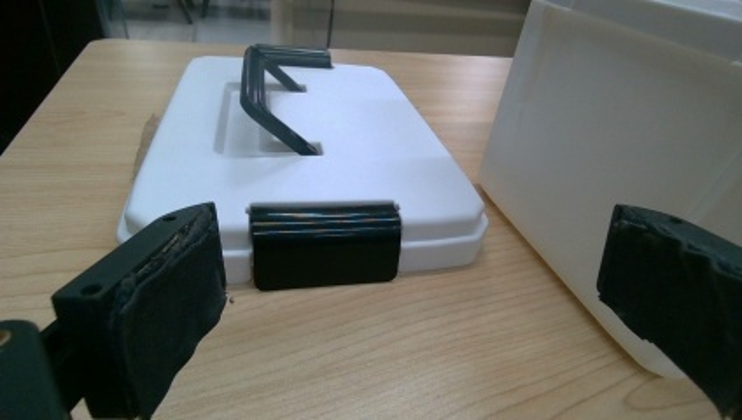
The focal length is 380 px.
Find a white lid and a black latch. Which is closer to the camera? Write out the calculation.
White lid: at (350, 132), depth ≈ 24.2 cm
Black latch: at (324, 244), depth ≈ 16.7 cm
Comparison: 16.7 < 24.2
Closer: black latch
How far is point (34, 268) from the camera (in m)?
0.160
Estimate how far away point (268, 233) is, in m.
0.162
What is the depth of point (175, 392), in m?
0.129
